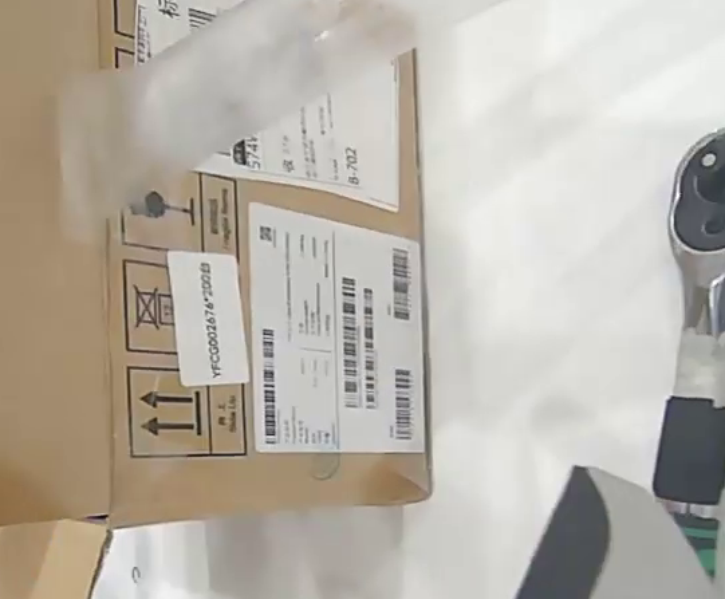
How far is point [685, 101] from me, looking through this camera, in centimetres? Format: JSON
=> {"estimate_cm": 24.2}
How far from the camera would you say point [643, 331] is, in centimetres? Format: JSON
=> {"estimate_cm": 24.1}
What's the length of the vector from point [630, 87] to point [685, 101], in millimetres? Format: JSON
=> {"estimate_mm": 23}
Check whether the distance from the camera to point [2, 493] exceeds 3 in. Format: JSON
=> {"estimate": true}
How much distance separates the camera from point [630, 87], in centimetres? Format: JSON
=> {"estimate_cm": 25.9}
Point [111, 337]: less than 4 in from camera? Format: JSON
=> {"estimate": false}
